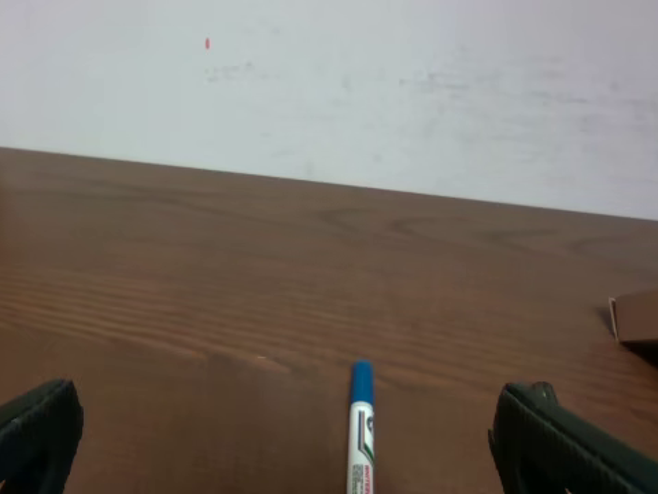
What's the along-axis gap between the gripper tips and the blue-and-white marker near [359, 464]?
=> 9.8 cm
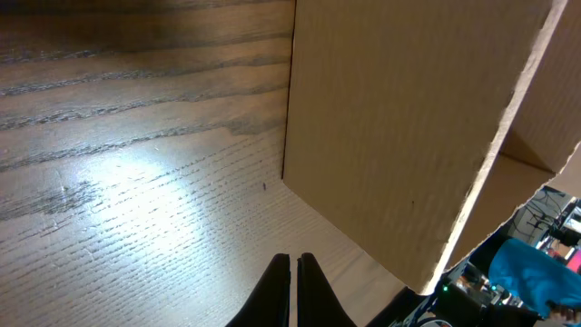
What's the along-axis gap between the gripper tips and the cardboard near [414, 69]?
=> 3.4 cm
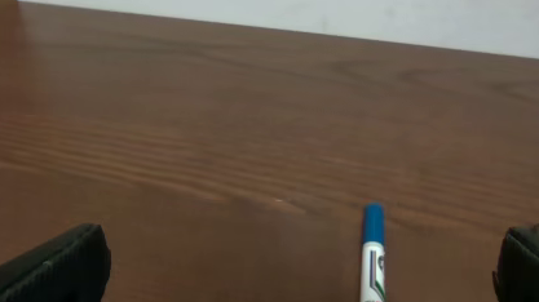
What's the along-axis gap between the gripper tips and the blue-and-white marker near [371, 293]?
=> 10.4 cm
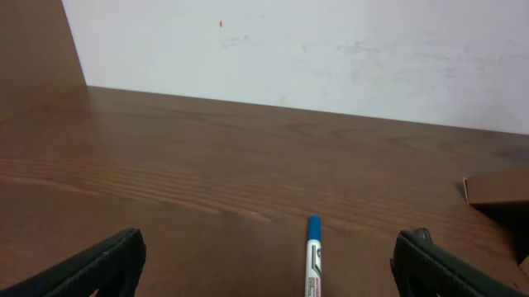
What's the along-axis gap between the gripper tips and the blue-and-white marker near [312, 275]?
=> 10.1 cm
